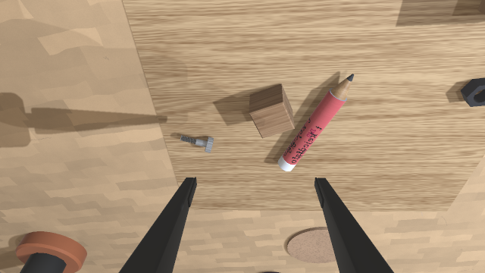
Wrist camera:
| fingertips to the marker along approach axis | 8 cm |
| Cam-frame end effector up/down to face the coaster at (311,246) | down |
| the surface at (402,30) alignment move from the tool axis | right: 10 cm, up: 7 cm |
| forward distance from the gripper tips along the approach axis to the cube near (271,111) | 7 cm |
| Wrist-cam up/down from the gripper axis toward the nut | up |
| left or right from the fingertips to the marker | right |
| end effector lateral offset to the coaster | right: 8 cm |
